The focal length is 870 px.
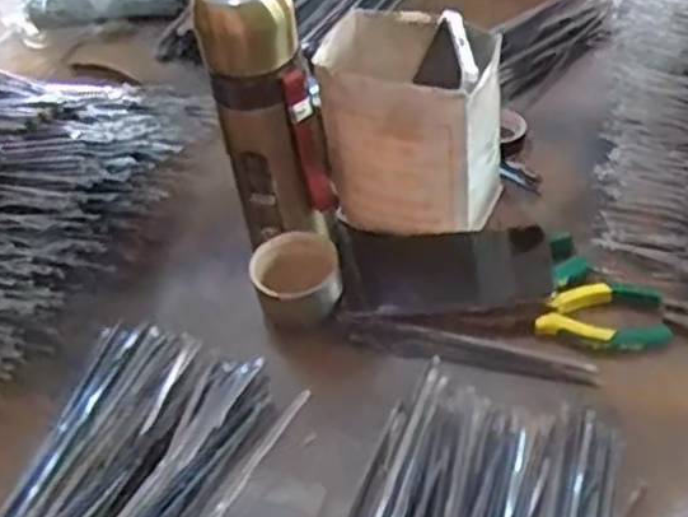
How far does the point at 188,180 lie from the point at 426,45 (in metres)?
0.24

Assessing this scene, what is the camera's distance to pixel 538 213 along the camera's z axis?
71.3cm

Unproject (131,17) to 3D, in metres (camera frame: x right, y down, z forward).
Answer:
(-0.216, -0.251, 0.925)

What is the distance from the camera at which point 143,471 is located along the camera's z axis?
1.884ft

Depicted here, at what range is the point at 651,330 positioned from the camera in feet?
1.97

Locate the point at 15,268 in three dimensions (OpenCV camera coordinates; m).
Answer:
(-0.220, 0.005, 0.631)

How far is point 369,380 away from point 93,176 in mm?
255

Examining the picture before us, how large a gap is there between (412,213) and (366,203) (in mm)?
38

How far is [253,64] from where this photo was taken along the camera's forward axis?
563 millimetres

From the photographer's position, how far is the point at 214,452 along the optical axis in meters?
0.58

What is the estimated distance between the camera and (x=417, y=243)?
0.69 meters

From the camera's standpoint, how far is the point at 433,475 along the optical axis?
1.721 ft

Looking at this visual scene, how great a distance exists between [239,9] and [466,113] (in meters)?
0.17

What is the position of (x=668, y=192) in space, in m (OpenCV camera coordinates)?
(0.246, -0.050, 0.634)

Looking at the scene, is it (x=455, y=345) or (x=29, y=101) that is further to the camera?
(x=29, y=101)

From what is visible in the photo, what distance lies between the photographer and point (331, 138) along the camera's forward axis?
2.115ft

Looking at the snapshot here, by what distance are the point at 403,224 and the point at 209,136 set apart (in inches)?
8.81

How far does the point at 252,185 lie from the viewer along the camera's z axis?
640 mm

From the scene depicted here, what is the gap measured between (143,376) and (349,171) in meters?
0.21
